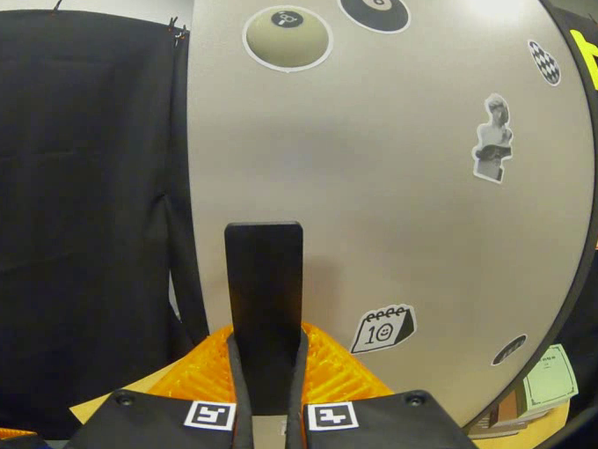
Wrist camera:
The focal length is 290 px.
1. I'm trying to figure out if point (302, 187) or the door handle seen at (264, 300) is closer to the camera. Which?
The door handle seen at (264, 300)
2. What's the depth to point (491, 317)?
Approximately 18.0 cm
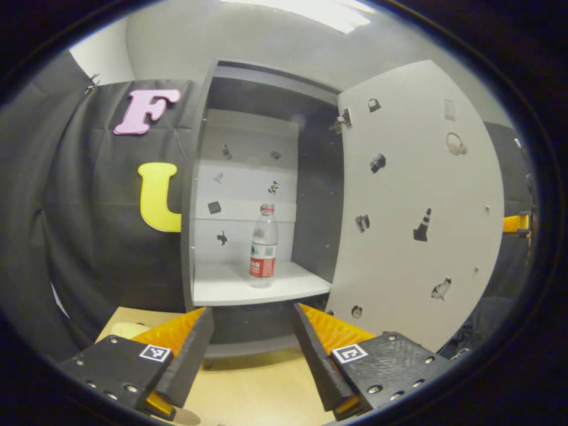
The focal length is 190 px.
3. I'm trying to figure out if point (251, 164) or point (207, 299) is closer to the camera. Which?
Point (207, 299)
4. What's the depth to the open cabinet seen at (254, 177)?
Approximately 65.2 cm
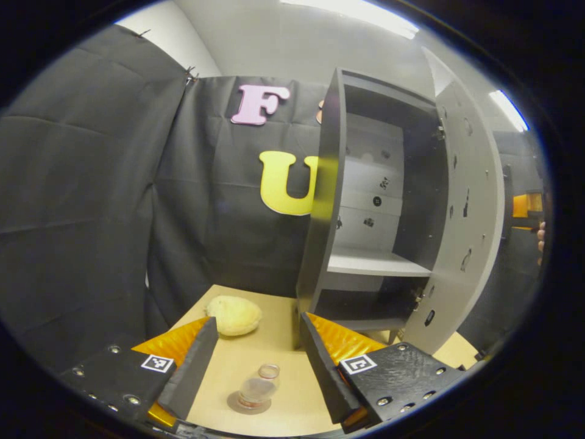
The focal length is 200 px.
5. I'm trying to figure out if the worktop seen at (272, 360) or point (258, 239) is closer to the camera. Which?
The worktop seen at (272, 360)
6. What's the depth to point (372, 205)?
Approximately 74.2 cm
